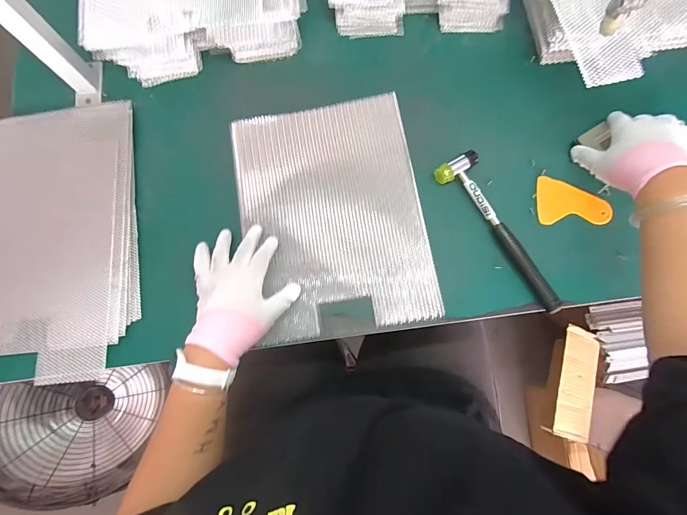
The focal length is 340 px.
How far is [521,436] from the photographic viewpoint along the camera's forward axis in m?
1.10

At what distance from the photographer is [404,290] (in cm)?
45.9

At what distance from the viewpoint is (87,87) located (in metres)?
0.52

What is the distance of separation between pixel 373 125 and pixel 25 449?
3.362 ft

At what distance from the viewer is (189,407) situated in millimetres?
365

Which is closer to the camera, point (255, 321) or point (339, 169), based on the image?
point (255, 321)

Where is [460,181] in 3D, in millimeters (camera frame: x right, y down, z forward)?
(167, -108, 485)

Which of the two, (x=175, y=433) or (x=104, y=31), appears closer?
(x=175, y=433)

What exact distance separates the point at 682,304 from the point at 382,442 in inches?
12.48

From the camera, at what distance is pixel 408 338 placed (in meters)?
0.60

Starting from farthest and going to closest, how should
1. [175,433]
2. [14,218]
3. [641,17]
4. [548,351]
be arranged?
[548,351] → [14,218] → [641,17] → [175,433]

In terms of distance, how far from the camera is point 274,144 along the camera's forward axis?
505 millimetres

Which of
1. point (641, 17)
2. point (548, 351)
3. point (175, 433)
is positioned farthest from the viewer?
point (548, 351)

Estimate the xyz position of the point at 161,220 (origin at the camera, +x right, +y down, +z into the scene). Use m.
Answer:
(-0.267, -0.055, 0.501)

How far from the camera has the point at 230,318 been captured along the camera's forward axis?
0.38m

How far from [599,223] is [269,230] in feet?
1.50

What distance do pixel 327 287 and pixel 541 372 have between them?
91.5cm

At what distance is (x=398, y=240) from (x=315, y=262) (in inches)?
4.69

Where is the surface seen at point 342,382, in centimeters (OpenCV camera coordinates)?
(-0.1, 20.9, 57.3)

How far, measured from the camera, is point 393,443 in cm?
28.7

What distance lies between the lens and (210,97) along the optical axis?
544 millimetres

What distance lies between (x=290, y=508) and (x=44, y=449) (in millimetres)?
901

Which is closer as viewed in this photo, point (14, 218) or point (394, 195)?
point (394, 195)
